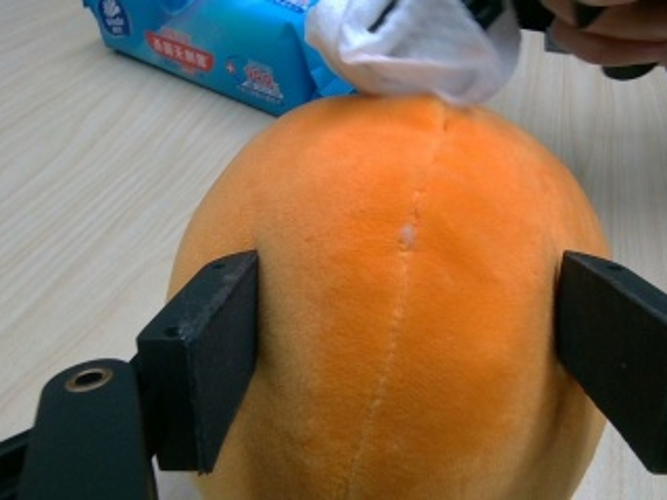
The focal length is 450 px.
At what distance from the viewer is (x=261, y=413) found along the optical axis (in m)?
0.084

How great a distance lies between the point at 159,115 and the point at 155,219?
0.097m

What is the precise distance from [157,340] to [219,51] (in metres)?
0.257

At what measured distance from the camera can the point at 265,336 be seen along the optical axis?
3.42 inches

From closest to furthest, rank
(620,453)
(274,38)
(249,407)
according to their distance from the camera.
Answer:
1. (249,407)
2. (620,453)
3. (274,38)

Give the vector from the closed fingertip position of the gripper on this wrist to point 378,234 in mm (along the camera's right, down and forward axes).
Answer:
(-10, -10, -31)

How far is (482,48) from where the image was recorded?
10.7 centimetres

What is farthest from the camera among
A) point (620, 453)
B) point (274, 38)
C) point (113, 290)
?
point (274, 38)

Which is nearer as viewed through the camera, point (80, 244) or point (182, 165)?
point (80, 244)

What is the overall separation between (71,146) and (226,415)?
0.836 ft

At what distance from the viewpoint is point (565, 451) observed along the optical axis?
8.4cm

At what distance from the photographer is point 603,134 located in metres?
0.274

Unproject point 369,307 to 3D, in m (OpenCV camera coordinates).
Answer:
(0.006, 0.010, 0.078)

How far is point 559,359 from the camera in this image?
8.4 cm

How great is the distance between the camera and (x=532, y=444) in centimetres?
7.8

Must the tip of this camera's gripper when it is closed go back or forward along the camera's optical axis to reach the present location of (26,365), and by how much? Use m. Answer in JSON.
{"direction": "forward", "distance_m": 0.067}

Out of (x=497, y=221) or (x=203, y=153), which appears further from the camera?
(x=203, y=153)

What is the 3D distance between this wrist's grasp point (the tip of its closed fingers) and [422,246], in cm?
3.4

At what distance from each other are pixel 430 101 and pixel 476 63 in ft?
0.070

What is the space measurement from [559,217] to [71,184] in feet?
0.806

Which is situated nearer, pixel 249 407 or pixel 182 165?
pixel 249 407

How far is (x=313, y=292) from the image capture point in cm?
8.2

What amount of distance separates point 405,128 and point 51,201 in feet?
0.717

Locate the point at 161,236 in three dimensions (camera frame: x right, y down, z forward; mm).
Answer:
(-81, -6, 223)

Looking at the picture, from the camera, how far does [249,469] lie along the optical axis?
85 millimetres

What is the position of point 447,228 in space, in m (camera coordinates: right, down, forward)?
(0.021, -0.004, 0.081)

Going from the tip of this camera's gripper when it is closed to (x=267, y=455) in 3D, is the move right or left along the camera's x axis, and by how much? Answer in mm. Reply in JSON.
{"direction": "left", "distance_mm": 30}
